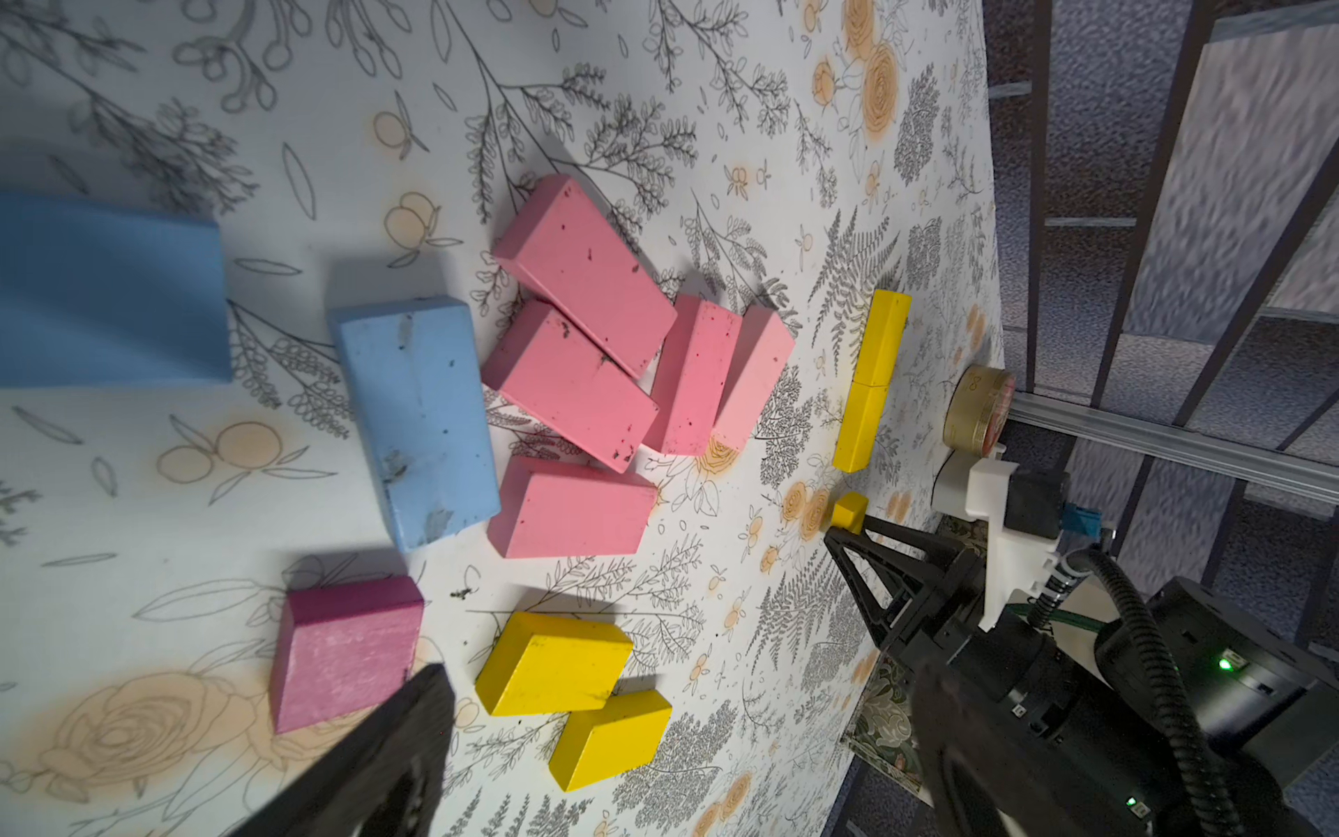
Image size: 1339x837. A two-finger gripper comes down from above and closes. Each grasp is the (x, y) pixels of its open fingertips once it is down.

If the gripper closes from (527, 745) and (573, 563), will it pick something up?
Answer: Yes

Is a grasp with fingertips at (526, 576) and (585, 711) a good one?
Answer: No

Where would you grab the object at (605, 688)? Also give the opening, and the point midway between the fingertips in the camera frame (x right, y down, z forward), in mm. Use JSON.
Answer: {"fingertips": [[525, 722], [588, 594]], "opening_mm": 54, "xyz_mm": [-49, 94, 195]}

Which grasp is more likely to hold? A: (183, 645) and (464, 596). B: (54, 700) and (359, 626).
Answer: A

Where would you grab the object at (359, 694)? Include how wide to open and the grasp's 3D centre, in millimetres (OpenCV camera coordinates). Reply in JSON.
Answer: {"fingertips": [[215, 665], [442, 615]], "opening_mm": 53, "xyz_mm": [-94, 59, 133]}

